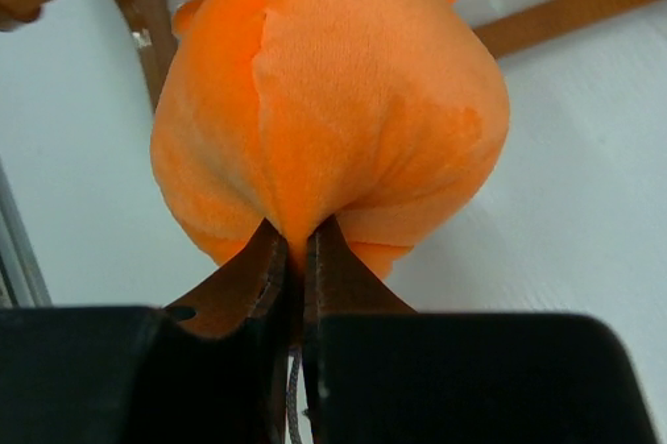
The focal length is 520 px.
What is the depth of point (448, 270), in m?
0.284
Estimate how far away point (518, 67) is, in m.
0.294
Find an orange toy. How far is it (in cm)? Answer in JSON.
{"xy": [332, 88], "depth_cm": 11.9}
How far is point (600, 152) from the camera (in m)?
0.279
